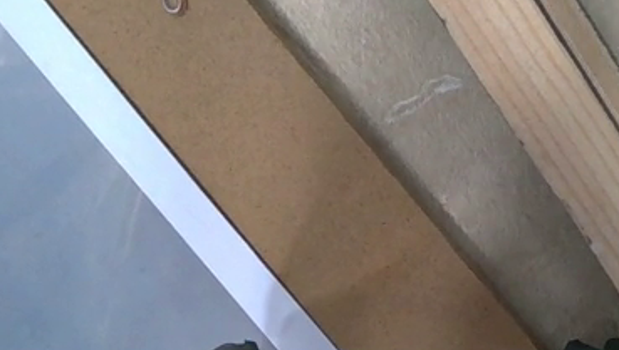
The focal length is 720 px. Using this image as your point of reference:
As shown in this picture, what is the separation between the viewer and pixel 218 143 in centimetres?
15.8

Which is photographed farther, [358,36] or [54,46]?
[54,46]

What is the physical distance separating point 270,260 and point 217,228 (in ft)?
0.04

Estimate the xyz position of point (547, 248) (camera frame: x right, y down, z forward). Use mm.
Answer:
(47, 15, 138)

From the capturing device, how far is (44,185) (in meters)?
0.18

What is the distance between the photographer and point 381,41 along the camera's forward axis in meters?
0.14

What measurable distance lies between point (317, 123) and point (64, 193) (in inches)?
2.53

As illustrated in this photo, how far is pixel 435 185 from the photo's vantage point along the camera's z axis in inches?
5.68

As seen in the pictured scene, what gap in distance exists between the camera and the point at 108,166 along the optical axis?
0.560 feet

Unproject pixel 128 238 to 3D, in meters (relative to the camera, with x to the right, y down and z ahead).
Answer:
(-0.039, 0.015, 0.174)

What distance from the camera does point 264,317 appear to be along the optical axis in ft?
0.54

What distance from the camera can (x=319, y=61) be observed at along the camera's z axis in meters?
0.15

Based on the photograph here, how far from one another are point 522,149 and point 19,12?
10.7 cm

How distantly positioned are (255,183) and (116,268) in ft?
0.14

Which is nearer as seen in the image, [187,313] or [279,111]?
[279,111]

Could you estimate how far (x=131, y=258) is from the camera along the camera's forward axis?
175 millimetres

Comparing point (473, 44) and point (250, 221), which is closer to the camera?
point (473, 44)

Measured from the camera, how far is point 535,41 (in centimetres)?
12.7

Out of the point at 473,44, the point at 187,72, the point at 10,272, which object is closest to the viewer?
the point at 473,44

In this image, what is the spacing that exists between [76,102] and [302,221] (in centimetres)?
5.4

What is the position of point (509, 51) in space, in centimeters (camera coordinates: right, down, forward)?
(3.6, -2.3, 12.9)

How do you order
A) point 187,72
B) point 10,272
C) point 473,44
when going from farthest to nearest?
point 10,272 → point 187,72 → point 473,44
